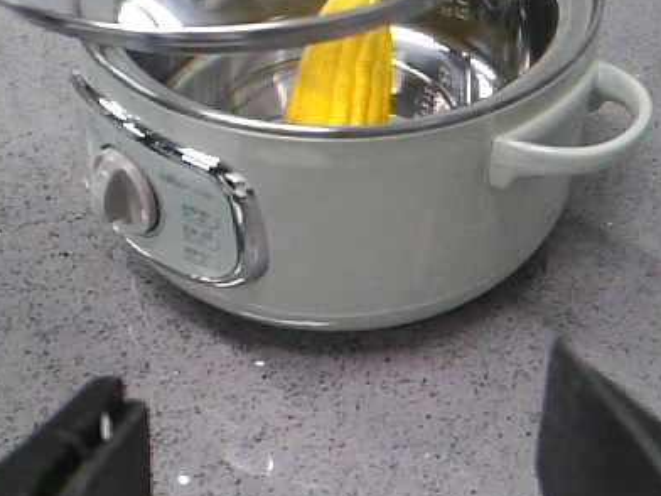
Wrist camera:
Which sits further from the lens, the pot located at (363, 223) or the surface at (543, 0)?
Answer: surface at (543, 0)
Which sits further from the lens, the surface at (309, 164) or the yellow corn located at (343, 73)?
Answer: yellow corn located at (343, 73)
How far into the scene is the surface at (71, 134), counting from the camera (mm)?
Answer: 504
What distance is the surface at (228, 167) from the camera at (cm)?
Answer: 31.0
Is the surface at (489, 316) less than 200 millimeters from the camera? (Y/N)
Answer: N
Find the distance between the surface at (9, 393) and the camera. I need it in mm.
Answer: 379
